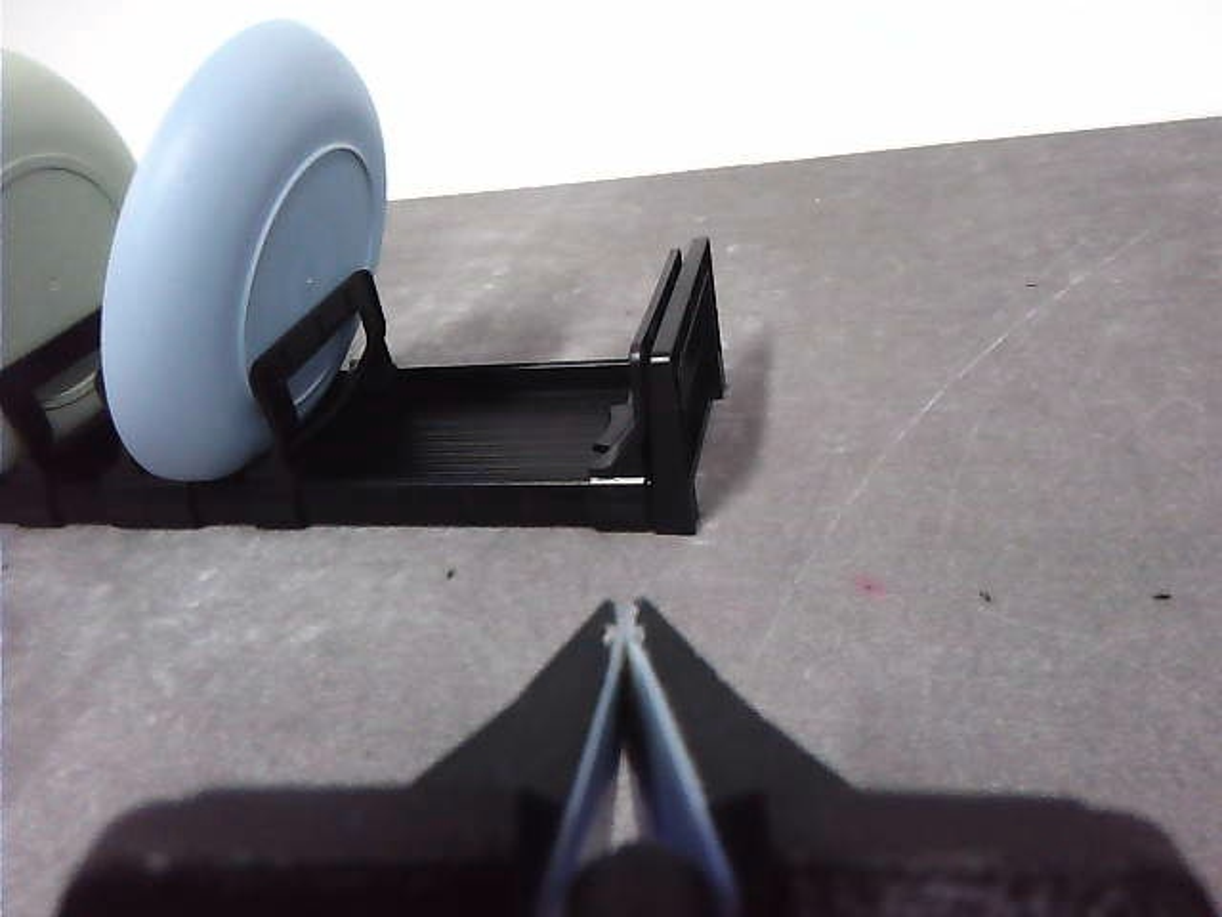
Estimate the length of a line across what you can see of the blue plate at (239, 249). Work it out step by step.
Actual span ≈ 17.6 cm
Opposite edges: (122, 443), (346, 60)
Span in pixels = √((346 − 122)² + (443 − 60)²) = 444 px
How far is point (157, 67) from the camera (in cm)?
79.4
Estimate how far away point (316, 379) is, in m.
0.401
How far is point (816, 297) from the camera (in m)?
0.503
